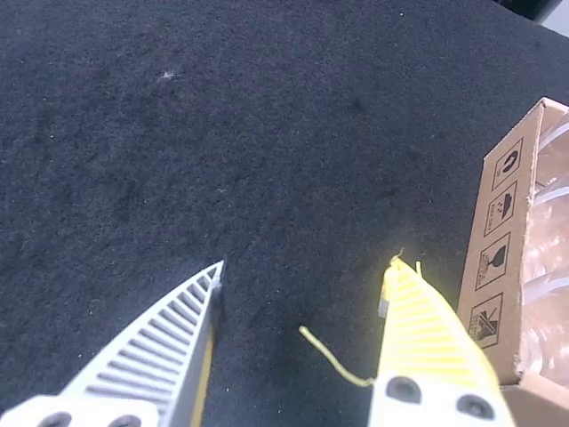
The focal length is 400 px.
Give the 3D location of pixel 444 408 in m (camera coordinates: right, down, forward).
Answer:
(0.031, 0.037, 0.074)

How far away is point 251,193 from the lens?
219mm

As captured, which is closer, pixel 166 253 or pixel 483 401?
pixel 483 401

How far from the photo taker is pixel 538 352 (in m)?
0.198

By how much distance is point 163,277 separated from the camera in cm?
18.9

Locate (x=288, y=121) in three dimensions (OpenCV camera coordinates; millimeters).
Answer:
(8, -54, 248)

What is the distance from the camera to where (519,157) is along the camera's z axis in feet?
0.646

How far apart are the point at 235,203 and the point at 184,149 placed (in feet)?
0.142

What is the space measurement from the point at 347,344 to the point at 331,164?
0.333 ft

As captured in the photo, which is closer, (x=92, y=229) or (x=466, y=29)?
(x=92, y=229)

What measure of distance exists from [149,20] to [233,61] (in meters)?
0.064

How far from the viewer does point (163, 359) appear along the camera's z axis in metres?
0.087

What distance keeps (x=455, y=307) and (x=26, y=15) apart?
308mm

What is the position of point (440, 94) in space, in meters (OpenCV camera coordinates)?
(0.114, -0.078, 0.280)

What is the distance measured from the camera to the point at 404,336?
100 millimetres

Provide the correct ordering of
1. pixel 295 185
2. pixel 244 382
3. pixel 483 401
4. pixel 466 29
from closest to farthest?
pixel 483 401, pixel 244 382, pixel 295 185, pixel 466 29

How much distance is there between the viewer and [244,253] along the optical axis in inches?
7.94

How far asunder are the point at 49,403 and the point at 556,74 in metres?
0.378

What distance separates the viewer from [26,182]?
0.661 feet

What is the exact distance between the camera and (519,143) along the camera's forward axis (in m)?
0.203

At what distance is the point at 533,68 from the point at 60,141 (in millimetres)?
333

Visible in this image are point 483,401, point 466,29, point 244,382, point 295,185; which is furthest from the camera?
point 466,29
